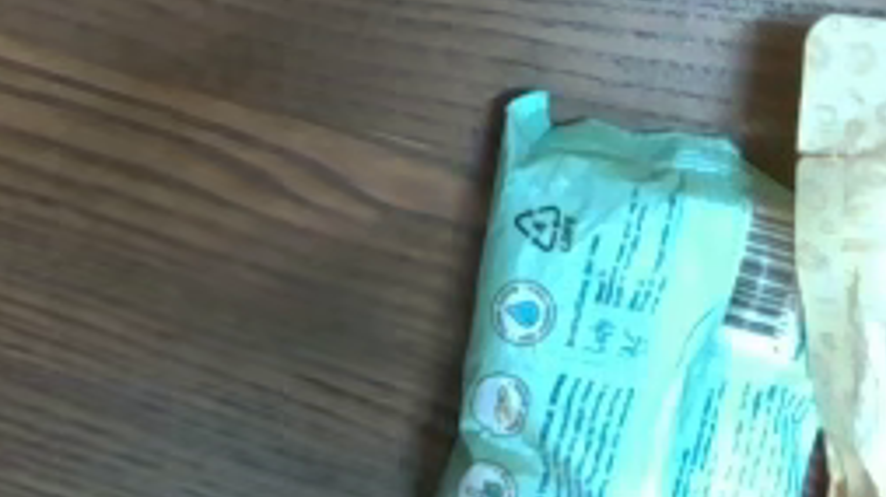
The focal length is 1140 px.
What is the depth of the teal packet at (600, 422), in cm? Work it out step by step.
True span ≈ 7.1 cm
Edges: (463, 396), (810, 462)
Apparent span = √((810 − 463)² + (462 − 396)²) = 353 px
Depth = focal length × true span / apparent span = 1140 × 7.1 / 353 = 22.9 cm
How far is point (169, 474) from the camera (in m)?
0.261
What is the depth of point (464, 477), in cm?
22.7
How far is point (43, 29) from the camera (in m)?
0.254
